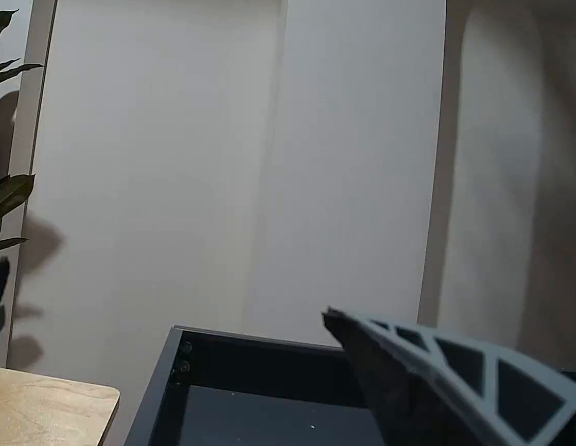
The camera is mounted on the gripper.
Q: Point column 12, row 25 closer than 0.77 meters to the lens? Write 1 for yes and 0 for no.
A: 0
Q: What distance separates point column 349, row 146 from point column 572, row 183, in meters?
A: 0.9 meters
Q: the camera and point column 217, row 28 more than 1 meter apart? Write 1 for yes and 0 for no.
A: 1
